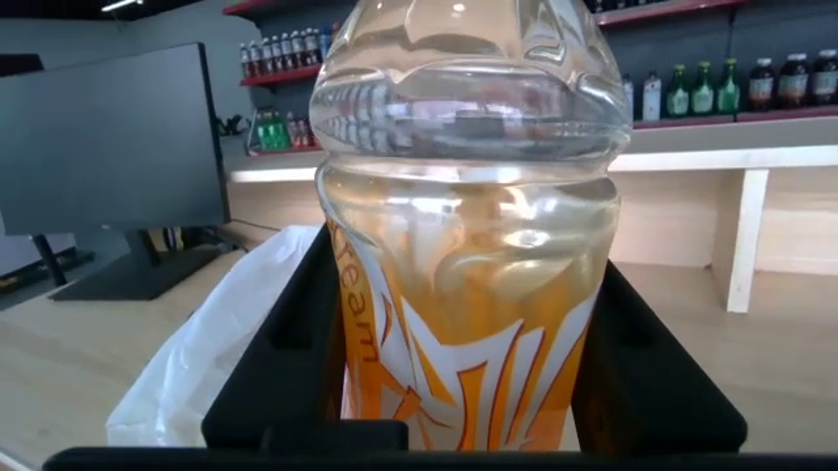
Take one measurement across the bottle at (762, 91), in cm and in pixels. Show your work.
Real size ≈ 18.9 cm
Edges: (762, 58), (762, 110)
Size in the image = 110 - 58 = 52 px
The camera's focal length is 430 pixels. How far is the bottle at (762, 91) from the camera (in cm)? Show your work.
Depth = focal length × real size / size in the image = 430 × 18.9 / 52 = 156.3 cm
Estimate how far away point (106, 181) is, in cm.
76.8
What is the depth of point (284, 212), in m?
0.873
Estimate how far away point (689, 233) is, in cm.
54.5
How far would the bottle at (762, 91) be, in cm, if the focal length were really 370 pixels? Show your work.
Depth = focal length × real size / size in the image = 370 × 18.9 / 52 = 134.5 cm
